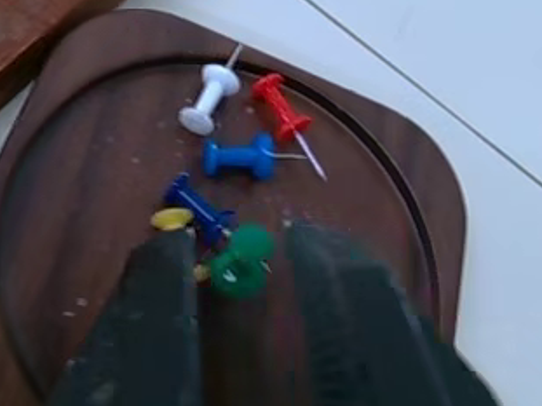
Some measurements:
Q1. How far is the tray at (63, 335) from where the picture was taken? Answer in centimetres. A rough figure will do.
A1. It's about 11 cm away.

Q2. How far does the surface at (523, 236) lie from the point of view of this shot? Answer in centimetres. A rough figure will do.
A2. That's 17 cm.

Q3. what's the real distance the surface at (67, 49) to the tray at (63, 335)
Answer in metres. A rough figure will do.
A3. About 0.05 m apart.

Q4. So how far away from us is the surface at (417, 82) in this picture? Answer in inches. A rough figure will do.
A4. 7 in from the camera.

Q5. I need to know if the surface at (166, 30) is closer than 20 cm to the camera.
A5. yep

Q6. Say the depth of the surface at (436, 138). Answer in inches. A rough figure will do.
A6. Maybe 7 in.

